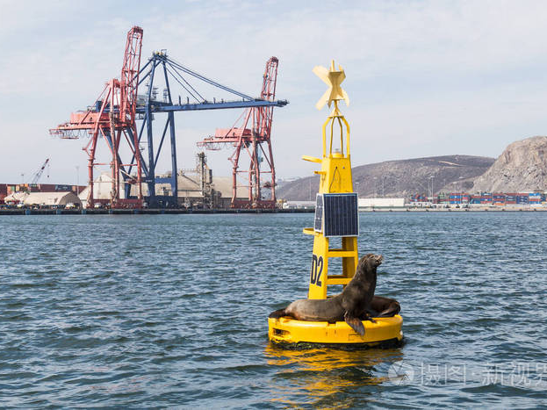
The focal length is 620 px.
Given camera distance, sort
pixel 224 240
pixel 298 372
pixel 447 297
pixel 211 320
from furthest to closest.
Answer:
pixel 224 240 > pixel 447 297 > pixel 211 320 > pixel 298 372

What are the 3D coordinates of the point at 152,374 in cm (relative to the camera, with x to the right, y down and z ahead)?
(-223, 313, 1140)

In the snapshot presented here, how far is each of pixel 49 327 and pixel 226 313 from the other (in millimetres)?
4654

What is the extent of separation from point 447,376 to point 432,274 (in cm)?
1638

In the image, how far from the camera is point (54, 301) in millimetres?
19640

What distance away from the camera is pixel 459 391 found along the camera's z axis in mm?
10290

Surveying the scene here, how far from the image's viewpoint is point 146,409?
9.51 meters

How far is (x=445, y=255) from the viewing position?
37009 millimetres

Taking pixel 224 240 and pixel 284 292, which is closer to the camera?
pixel 284 292

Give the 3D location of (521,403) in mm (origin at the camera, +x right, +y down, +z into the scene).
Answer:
(3883, 3112, 9679)

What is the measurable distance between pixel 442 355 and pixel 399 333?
954 mm

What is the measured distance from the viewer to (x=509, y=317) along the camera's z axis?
1655cm

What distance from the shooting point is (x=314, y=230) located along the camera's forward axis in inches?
543

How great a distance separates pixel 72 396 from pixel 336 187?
6640 mm

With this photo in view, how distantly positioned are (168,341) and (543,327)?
30.0 feet

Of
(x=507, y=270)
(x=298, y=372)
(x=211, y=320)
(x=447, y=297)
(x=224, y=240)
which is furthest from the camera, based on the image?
(x=224, y=240)

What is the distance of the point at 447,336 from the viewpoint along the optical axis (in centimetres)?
1416

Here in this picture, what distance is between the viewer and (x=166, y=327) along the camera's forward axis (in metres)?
15.4

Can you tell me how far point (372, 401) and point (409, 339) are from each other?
4.25m

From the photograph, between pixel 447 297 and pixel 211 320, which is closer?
pixel 211 320

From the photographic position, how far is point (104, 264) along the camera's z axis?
31.5 m

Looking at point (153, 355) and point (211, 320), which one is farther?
point (211, 320)

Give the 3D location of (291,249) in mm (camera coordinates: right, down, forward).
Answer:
(1226, 3126, 43091)
